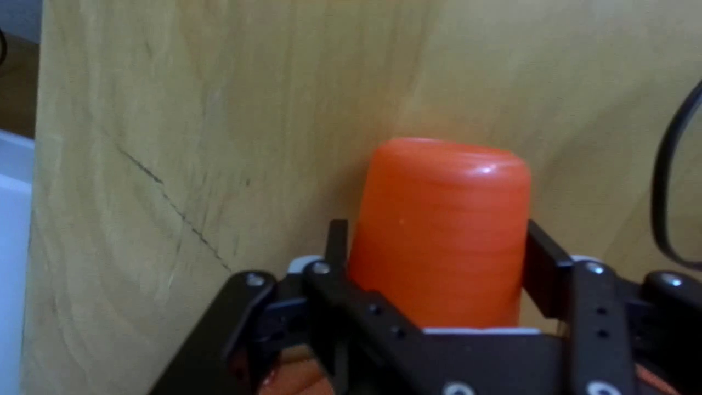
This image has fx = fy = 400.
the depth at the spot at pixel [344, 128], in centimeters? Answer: 17.3 centimeters
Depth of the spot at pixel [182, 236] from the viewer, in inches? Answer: 7.4 inches
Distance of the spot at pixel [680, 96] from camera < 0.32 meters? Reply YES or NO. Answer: YES
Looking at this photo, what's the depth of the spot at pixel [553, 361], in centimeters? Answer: 8.6 centimeters
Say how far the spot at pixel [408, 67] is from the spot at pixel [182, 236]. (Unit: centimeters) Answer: 12.8 centimeters
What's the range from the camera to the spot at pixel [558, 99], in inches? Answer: 6.8 inches
